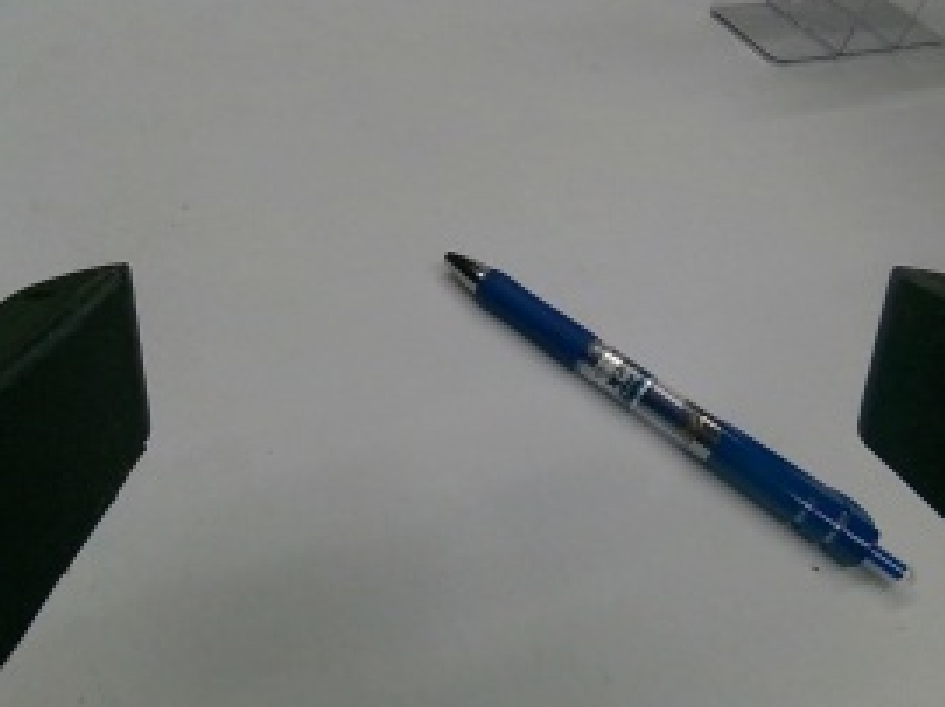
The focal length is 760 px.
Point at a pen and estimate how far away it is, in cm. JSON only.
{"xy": [806, 505], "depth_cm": 19.4}
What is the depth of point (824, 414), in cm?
22.7
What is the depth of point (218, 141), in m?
0.28
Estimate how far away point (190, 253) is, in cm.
24.0
